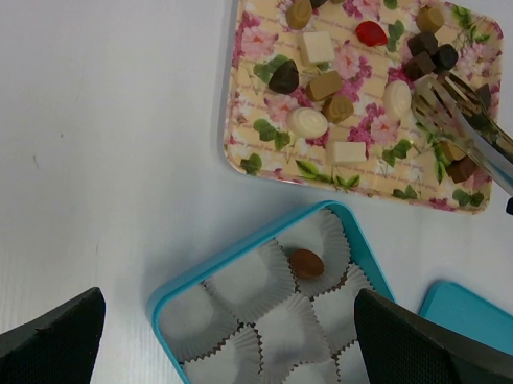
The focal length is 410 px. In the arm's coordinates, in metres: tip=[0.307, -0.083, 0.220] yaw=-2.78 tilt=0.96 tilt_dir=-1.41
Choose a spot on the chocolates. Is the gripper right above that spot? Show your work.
Chocolates: pixel (325, 85)
Where the gripper would land: (166, 285)
Gap right in the image ≈ 0.138 m
Gap up in the image ≈ 0.179 m
Image right, in the arm's axes = (cos(yaw), sin(yaw)) = (cos(-2.78), sin(-2.78)) = (-0.935, -0.354)
Image up, in the arm's axes = (-sin(yaw), cos(yaw)) = (0.354, -0.935)
Move = gap right * image right + gap up * image up = 0.138 * (-0.935, -0.354) + 0.179 * (0.354, -0.935) = (-0.066, -0.216) m
New position = tip + move = (0.307, -0.083) + (-0.066, -0.216) = (0.241, -0.299) m
Length of the move = sqrt((-0.066)^2 + (-0.216)^2) = 0.226 m
Lined up (within 0.02 m)? 0.226 >= 0.02, so no
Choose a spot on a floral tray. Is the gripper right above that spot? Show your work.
Floral tray: pixel (248, 123)
Where the gripper would land: (166, 285)
Gap right in the image ≈ 0.072 m
Gap up in the image ≈ 0.143 m
Image right, in the arm's axes = (cos(yaw), sin(yaw)) = (cos(-2.78), sin(-2.78)) = (-0.935, -0.354)
Image up, in the arm's axes = (-sin(yaw), cos(yaw)) = (0.354, -0.935)
Move = gap right * image right + gap up * image up = 0.072 * (-0.935, -0.354) + 0.143 * (0.354, -0.935) = (-0.017, -0.159) m
New position = tip + move = (0.307, -0.083) + (-0.017, -0.159) = (0.290, -0.242) m
Length of the move = sqrt((-0.017)^2 + (-0.159)^2) = 0.160 m
Lined up (within 0.02 m)? 0.160 >= 0.02, so no
